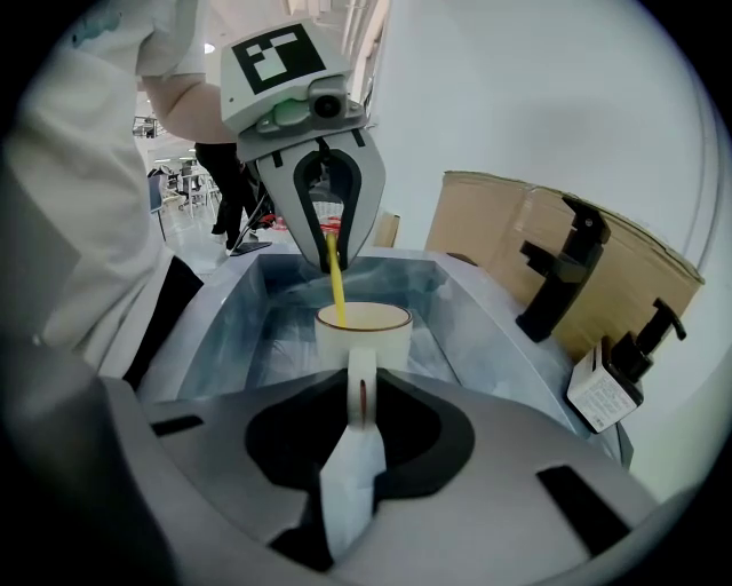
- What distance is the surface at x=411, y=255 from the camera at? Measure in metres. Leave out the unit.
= 0.346
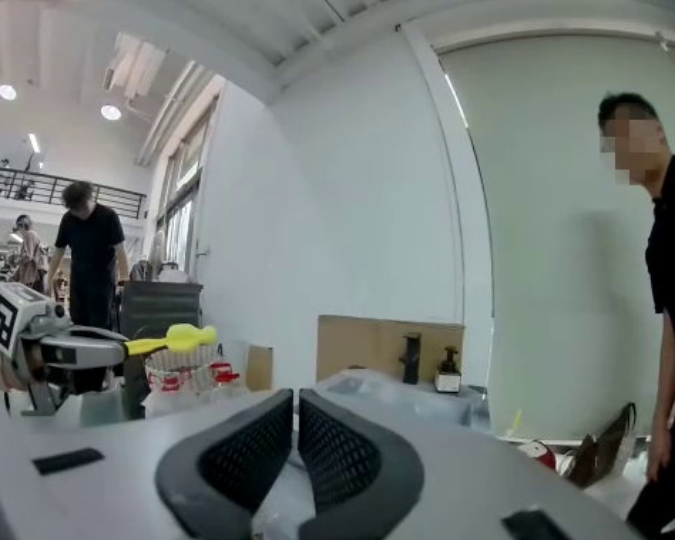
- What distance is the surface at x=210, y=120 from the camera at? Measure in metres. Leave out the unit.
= 3.137
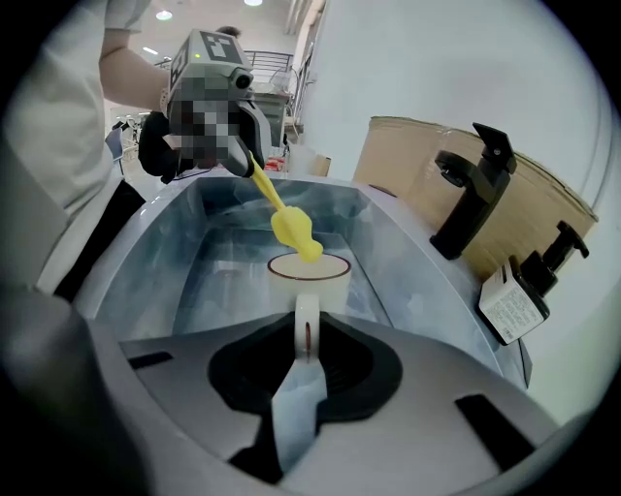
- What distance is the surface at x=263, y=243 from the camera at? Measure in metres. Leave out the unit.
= 0.307
